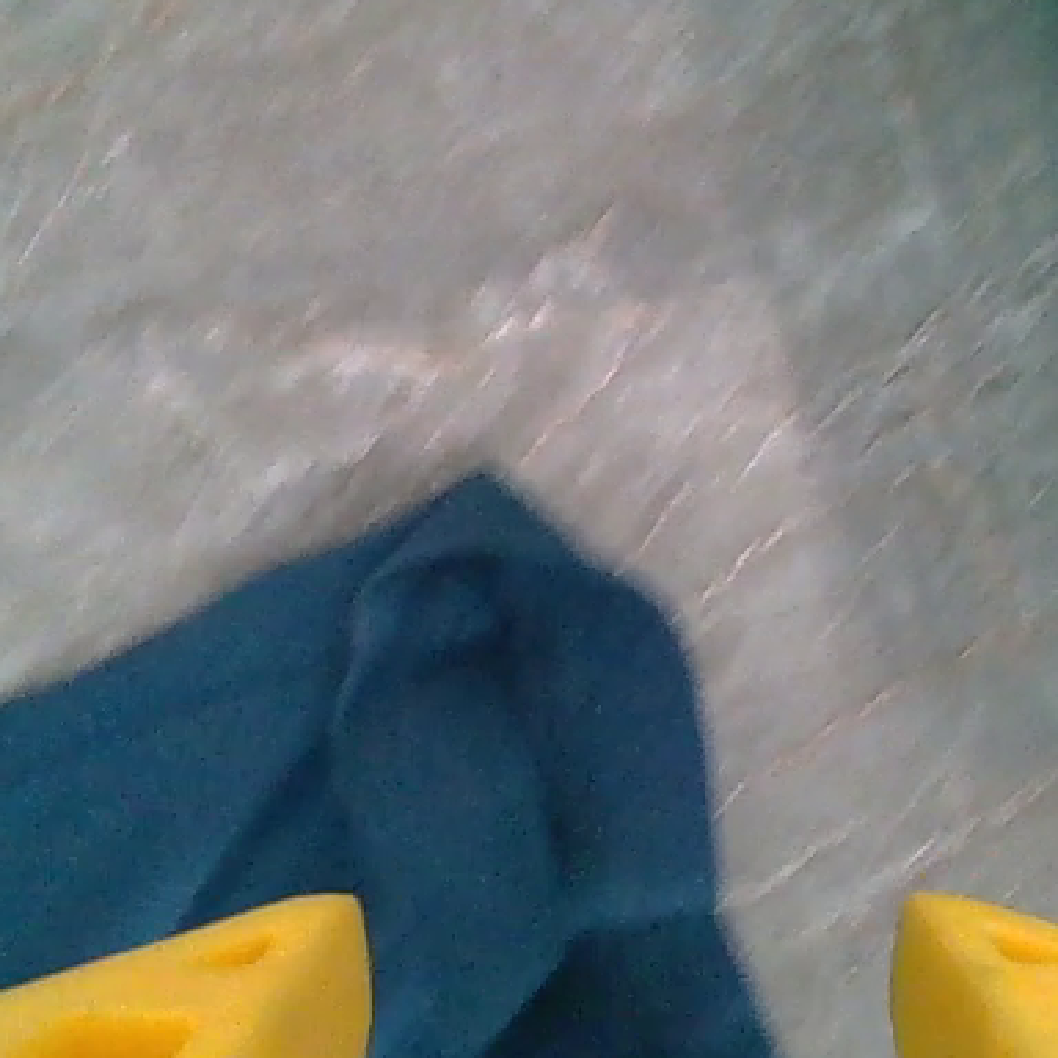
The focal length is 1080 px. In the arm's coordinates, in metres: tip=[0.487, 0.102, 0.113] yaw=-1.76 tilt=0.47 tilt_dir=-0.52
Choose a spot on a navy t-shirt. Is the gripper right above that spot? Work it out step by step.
Navy t-shirt: pixel (480, 797)
Going straight down, the gripper lands at: (548, 744)
Offset right in the image ≈ -0.011 m
Offset up in the image ≈ -0.009 m
Image right, in the arm's axes = (cos(yaw), sin(yaw)) = (cos(-1.76), sin(-1.76)) = (-0.188, -0.982)
Image up, in the arm's axes = (-sin(yaw), cos(yaw)) = (0.982, -0.188)
Move = offset right · image right + offset up · image up = -0.011 · (-0.188, -0.982) + (-0.009) · (0.982, -0.188) = (-0.007, 0.012) m
Goal = tip + move = (0.487, 0.102) + (-0.007, 0.012) = (0.480, 0.114) m
Distance to move = √((-0.007)² + 0.012²) = 0.014 m
Lined up (within 0.02 m)? 0.014 < 0.02, so yes
